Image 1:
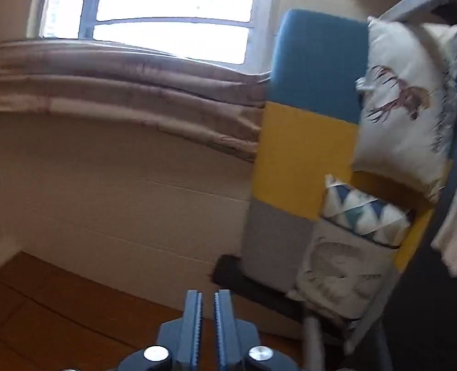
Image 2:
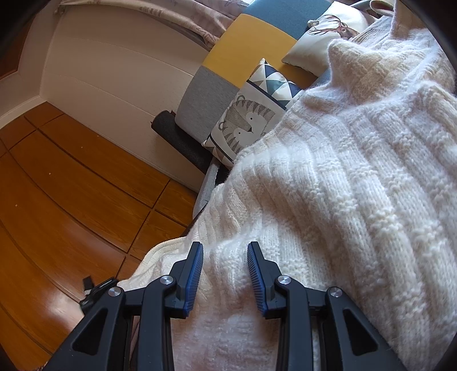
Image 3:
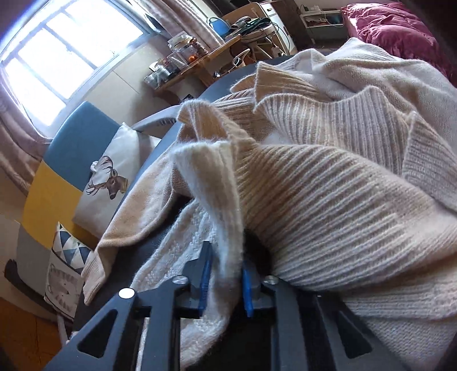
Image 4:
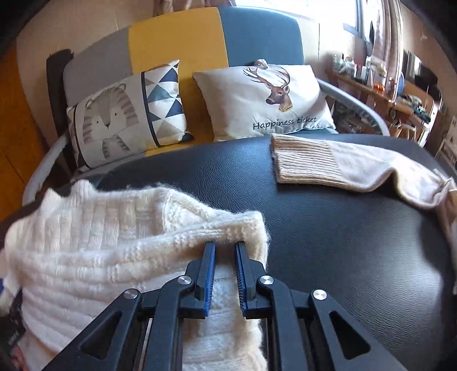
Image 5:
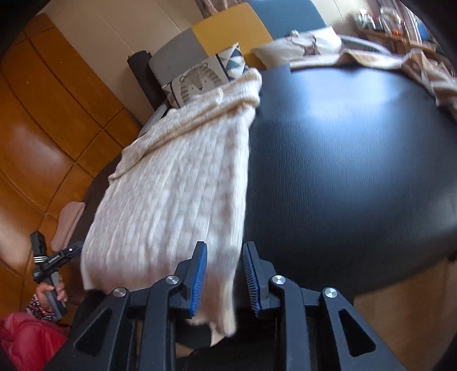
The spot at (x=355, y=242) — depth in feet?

0.3

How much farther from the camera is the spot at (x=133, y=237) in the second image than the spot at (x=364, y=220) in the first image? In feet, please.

0.4

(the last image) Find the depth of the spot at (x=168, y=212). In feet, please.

0.7

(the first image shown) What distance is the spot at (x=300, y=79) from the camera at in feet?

3.0

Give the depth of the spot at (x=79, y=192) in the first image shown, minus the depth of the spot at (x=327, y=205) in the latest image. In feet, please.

4.3

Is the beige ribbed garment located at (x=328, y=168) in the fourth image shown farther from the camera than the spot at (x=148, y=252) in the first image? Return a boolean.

False

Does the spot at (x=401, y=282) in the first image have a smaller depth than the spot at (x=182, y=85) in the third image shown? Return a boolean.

True

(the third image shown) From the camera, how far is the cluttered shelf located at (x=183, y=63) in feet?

2.6

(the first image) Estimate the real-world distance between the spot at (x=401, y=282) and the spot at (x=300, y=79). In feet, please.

2.4

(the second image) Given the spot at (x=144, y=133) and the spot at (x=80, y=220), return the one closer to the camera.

spot at (x=80, y=220)

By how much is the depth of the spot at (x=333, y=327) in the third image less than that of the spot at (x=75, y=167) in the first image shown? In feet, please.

4.4

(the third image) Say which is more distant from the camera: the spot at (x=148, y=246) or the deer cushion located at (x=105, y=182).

deer cushion located at (x=105, y=182)

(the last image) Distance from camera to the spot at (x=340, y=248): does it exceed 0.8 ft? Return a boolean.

False

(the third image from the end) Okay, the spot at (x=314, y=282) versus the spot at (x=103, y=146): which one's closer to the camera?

spot at (x=314, y=282)

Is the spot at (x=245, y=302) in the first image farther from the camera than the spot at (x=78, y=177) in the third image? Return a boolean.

True

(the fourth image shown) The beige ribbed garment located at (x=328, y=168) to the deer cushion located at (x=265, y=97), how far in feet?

1.4

